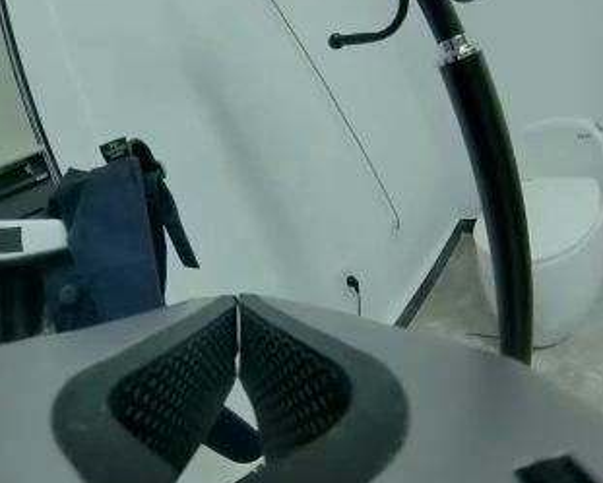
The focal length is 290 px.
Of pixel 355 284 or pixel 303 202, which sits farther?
pixel 355 284

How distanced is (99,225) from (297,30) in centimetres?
100.9

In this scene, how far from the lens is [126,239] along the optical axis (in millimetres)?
156

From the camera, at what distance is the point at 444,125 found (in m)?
1.41

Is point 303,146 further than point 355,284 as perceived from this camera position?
No

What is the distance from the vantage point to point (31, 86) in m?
0.39

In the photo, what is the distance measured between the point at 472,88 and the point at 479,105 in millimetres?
20

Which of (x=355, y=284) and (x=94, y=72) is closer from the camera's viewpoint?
(x=94, y=72)

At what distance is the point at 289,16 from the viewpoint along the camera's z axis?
82.3 cm

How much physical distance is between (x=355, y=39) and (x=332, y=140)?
666mm

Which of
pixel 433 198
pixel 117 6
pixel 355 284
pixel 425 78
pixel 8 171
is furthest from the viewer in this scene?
pixel 433 198

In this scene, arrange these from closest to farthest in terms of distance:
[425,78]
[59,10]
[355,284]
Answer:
[59,10]
[355,284]
[425,78]

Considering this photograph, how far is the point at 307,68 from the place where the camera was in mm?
886

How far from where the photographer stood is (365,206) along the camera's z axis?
1112 millimetres

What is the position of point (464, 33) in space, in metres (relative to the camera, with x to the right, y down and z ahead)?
(0.182, -0.198, 0.245)

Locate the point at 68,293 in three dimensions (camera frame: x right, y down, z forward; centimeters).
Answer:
(-16.6, 4.9, 18.0)

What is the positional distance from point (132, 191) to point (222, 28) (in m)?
0.78

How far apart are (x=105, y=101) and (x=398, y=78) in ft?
4.25

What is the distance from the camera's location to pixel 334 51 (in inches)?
38.29

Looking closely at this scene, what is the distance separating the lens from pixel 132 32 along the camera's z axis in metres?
0.51

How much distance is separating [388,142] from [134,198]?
1.21m

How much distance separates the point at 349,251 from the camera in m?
1.07

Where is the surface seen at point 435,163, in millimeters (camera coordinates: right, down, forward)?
(721, -376, 1510)
